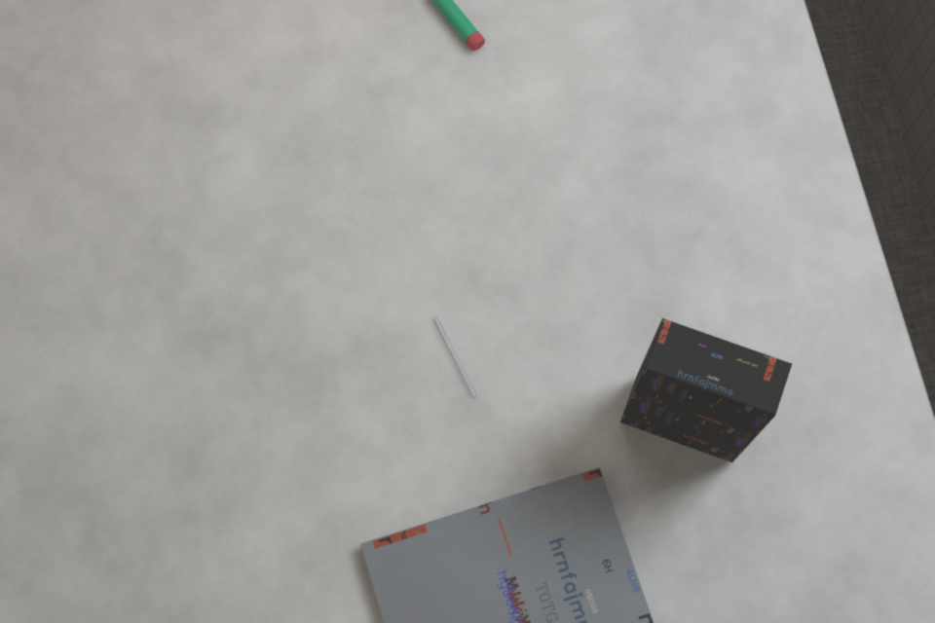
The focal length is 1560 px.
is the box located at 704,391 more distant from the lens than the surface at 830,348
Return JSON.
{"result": false}

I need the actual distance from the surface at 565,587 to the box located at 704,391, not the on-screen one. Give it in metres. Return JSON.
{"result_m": 0.22}

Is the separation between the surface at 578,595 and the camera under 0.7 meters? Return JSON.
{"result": false}

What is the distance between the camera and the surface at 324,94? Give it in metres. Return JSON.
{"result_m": 1.34}

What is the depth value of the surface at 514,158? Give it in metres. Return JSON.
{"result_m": 1.33}

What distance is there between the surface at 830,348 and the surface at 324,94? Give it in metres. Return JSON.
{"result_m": 0.48}

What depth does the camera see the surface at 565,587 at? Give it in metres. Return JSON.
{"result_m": 1.22}

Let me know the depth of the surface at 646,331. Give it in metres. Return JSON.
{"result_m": 1.29}

